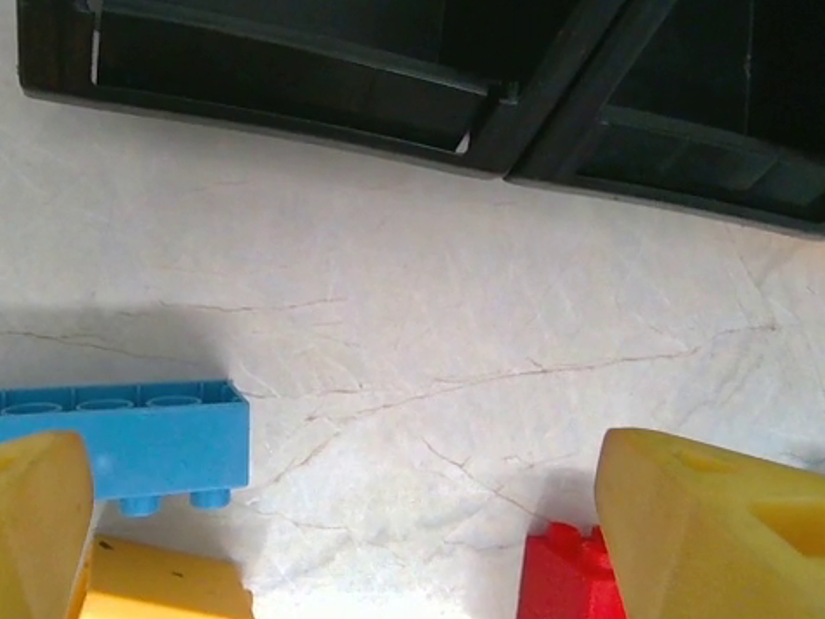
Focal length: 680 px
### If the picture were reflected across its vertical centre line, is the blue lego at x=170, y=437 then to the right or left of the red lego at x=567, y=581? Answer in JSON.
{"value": "right"}

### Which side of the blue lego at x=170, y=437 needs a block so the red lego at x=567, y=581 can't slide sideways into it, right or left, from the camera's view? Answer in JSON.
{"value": "right"}

